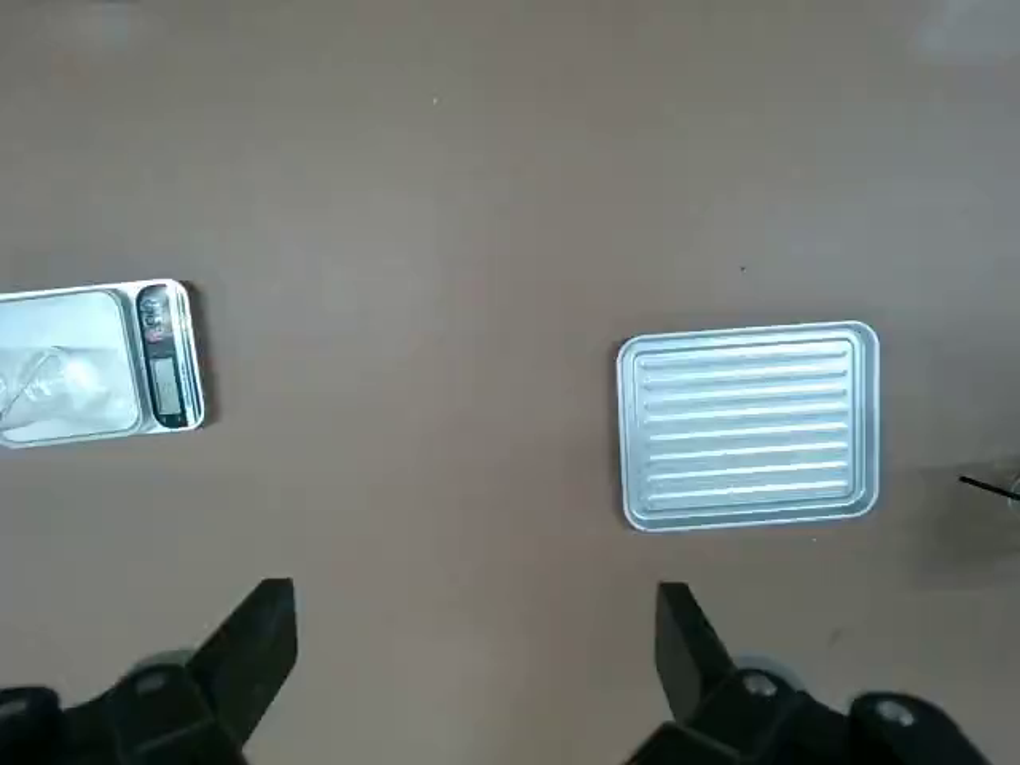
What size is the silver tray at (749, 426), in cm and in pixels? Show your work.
True size ~ 25.7 cm
Edge pixels: (620, 435), (878, 418)
Size in pixels = sqrt((878 - 620)**2 + (435 - 418)**2) = 259 px
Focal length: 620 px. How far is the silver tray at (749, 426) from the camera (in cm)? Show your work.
Depth = focal length * true size / size in pixels = 620 * 25.7 / 259 = 61.5 cm
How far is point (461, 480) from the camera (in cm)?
63.0
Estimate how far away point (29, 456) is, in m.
0.63
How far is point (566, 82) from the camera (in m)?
0.58
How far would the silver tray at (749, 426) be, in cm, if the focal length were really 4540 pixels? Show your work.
Depth = focal length * true size / size in pixels = 4540 * 25.7 / 259 = 450.5 cm
